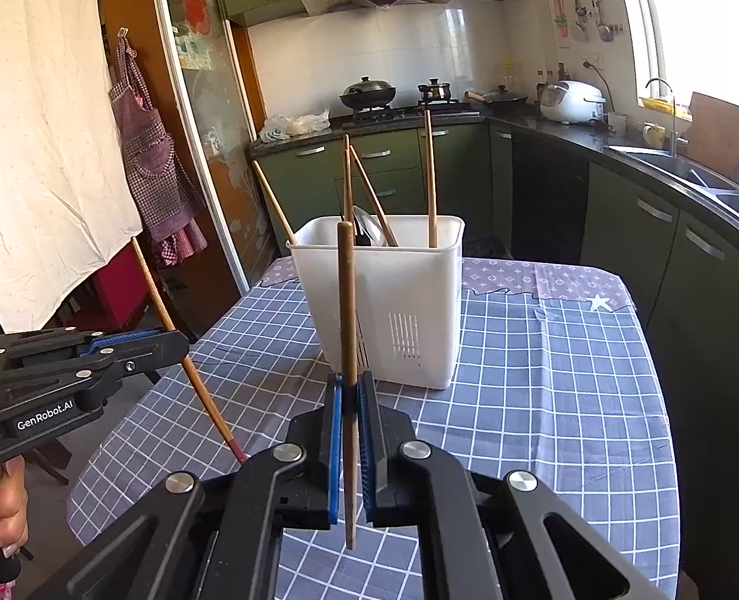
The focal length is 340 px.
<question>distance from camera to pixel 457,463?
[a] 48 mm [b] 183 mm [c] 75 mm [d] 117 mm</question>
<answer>c</answer>
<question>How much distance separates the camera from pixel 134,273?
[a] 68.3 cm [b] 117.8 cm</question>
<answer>b</answer>
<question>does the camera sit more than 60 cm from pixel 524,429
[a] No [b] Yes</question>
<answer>a</answer>
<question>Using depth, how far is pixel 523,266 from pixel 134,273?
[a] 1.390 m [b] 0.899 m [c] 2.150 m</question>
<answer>a</answer>
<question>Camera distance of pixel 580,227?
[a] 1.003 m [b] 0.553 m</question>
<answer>a</answer>
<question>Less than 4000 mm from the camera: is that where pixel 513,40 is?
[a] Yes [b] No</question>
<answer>a</answer>
